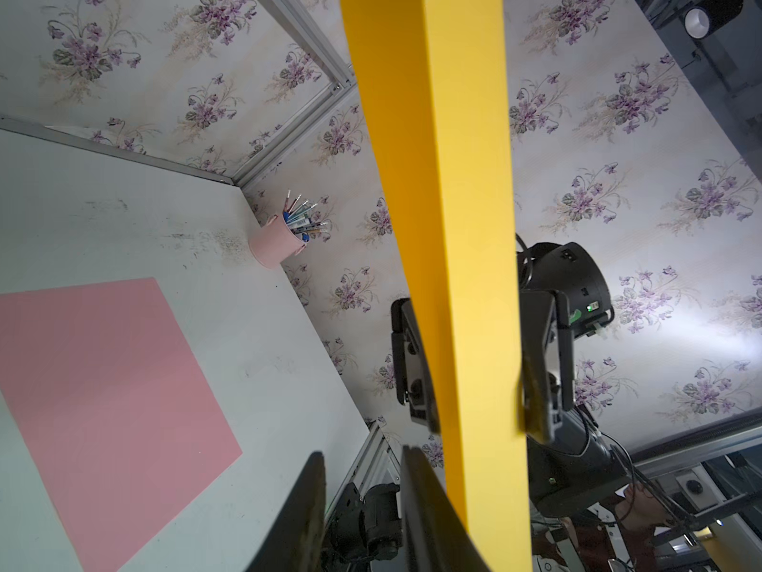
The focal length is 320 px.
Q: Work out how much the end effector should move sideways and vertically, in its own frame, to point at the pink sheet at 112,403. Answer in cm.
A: Left: 30.8 cm and down: 20.8 cm.
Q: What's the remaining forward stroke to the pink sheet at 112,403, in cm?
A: 21.9 cm.
